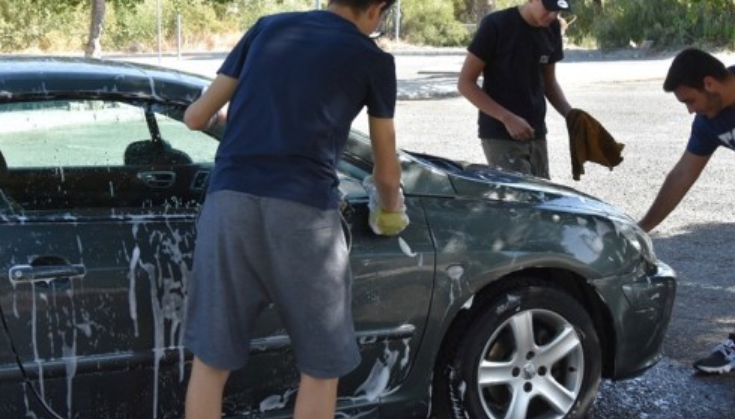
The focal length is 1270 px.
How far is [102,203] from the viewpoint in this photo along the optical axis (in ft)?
13.0

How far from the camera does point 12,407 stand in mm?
3740

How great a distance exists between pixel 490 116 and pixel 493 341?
1850 millimetres

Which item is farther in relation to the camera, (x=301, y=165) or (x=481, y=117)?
(x=481, y=117)

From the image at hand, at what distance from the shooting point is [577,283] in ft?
15.5

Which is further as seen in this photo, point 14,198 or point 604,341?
point 604,341

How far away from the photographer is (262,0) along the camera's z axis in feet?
146

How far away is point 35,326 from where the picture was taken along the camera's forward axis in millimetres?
3727

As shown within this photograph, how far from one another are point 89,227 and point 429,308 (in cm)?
117

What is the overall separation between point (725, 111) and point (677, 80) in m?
0.30

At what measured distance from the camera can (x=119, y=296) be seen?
383cm

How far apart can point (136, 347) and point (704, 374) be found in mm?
2952

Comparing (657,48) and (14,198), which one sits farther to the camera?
(657,48)

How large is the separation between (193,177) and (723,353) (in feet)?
9.26

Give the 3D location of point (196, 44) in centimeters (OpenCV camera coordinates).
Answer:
(-563, -543, 4205)

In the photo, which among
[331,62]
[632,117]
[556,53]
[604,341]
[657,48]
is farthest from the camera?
[657,48]

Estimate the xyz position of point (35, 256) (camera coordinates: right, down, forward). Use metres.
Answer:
(-0.97, 0.14, 3.74)

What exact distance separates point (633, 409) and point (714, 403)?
37cm

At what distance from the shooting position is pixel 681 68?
5.29 m

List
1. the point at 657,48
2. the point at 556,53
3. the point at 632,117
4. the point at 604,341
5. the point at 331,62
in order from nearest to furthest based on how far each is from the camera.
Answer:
the point at 331,62 → the point at 604,341 → the point at 556,53 → the point at 632,117 → the point at 657,48

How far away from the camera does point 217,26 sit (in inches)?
1712

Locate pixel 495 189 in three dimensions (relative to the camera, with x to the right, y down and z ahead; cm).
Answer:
(46, -7, 456)

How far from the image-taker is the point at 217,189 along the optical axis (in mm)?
3559
